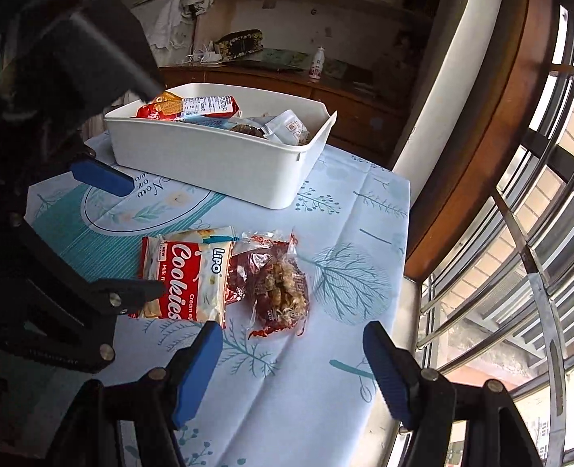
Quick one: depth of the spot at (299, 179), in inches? 10.9 in.
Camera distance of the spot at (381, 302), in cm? I'd say 22.0 cm.
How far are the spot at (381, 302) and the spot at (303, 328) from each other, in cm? The distance is about 8.5 cm.
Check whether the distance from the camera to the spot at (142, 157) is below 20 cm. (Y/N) N
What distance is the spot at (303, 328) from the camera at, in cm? Somewhere near 18.9 cm.
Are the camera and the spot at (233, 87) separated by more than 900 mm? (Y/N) N
